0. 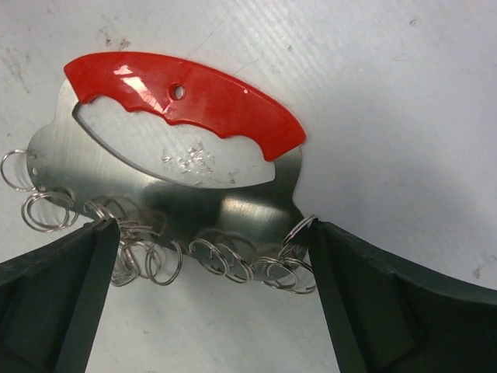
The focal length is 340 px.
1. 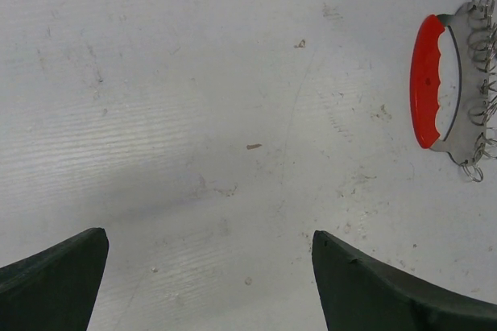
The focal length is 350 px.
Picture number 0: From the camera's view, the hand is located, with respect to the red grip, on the right.
